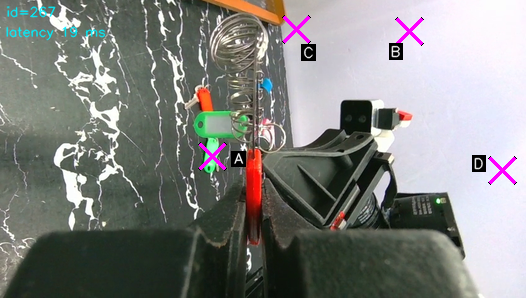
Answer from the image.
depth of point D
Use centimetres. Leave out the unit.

54.3

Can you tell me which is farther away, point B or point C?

point C

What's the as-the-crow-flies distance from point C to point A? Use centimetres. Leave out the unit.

51.6

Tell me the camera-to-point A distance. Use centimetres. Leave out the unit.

37.0

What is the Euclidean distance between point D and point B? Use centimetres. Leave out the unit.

35.5

